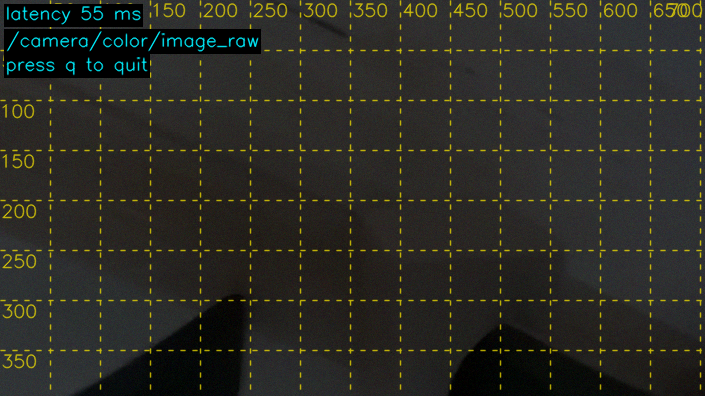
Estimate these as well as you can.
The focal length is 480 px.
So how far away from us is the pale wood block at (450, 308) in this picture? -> 3.1 inches.
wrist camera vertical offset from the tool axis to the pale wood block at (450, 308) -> Up: 0.6 inches.
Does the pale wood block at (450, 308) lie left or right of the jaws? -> Right.
